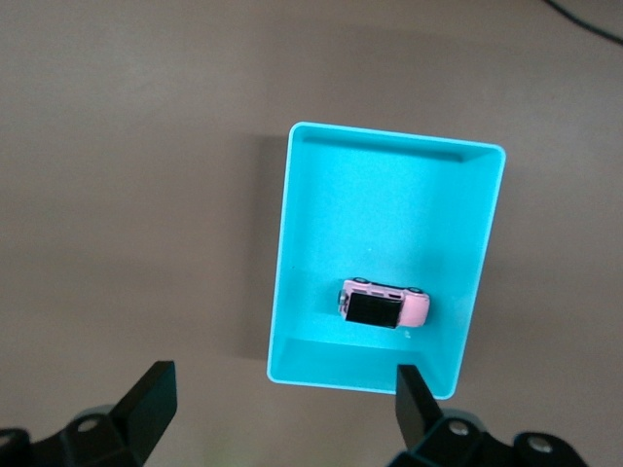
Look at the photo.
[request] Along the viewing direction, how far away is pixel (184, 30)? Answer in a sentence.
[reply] Measured from the camera, pixel (184, 30) is 48.7 cm away.
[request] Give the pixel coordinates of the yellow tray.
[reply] I can't answer that: there isn't a yellow tray in the photo.
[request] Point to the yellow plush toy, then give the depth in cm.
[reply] There isn't a yellow plush toy in this view.
